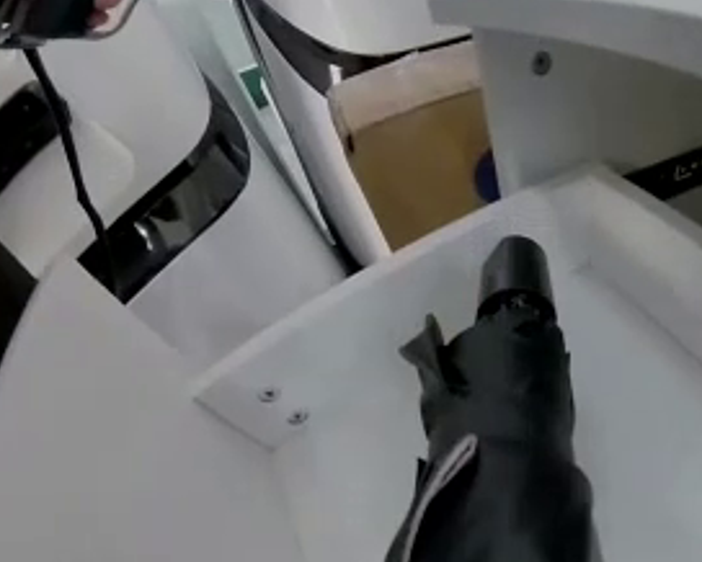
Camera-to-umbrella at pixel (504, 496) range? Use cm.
Approximately 8.1 centimeters.
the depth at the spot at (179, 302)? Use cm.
Approximately 68.0 centimeters.
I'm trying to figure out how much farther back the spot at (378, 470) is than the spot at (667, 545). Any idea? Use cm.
Approximately 11.2 centimeters.
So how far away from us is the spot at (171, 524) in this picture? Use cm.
Approximately 15.9 centimeters.
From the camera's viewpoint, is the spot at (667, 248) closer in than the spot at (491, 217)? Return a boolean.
True
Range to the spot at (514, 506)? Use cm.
Approximately 7.8 centimeters.
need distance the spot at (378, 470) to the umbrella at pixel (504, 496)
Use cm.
Approximately 16.8 centimeters.
